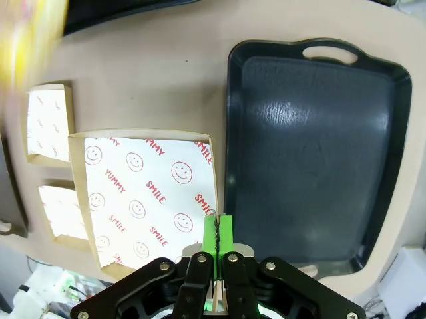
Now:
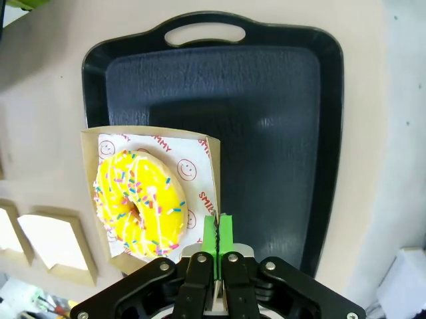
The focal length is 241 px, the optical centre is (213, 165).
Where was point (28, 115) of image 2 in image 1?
[135, 94]
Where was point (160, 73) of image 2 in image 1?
[292, 77]
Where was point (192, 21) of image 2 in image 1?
[329, 45]
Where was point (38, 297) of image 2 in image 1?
[69, 286]
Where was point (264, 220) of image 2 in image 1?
[347, 198]
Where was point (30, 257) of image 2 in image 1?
hidden
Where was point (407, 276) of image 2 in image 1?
[407, 271]
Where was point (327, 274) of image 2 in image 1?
[378, 245]
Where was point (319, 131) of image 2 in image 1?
[389, 134]
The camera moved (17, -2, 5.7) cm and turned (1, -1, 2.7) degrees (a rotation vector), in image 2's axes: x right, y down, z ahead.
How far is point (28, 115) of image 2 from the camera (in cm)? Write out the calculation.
Match in image 1: (135, 94)
Lens distortion: too large to triangulate
Depth: about 29.3 cm
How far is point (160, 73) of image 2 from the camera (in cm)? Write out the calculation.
Match in image 1: (292, 77)
Lens distortion: too large to triangulate
Depth: about 25.4 cm
